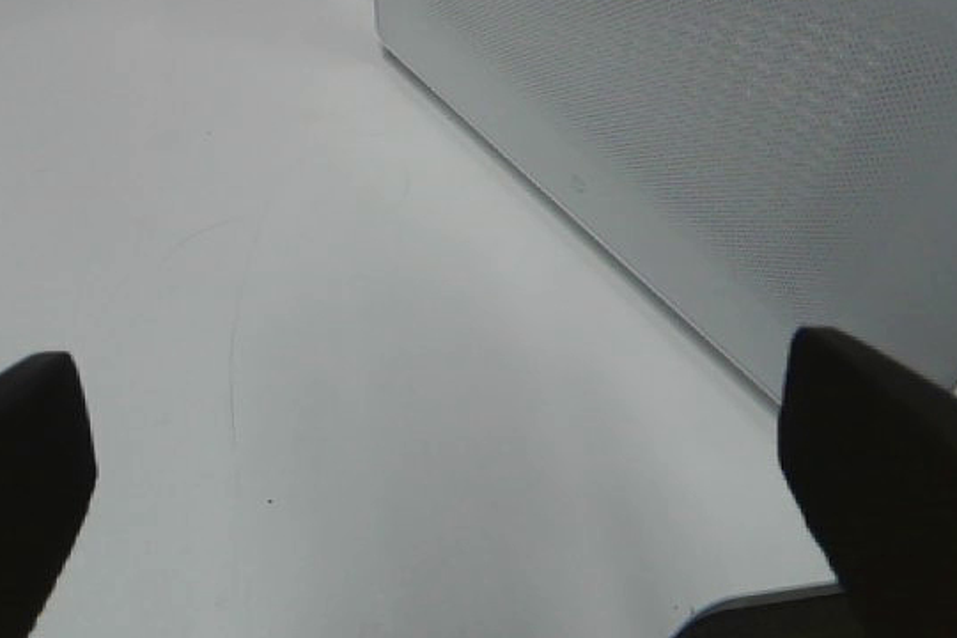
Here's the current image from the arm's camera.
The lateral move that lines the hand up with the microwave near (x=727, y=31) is 4.1 inches to the right.
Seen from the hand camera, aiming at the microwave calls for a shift up.
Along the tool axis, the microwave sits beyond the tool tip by 8.1 inches.
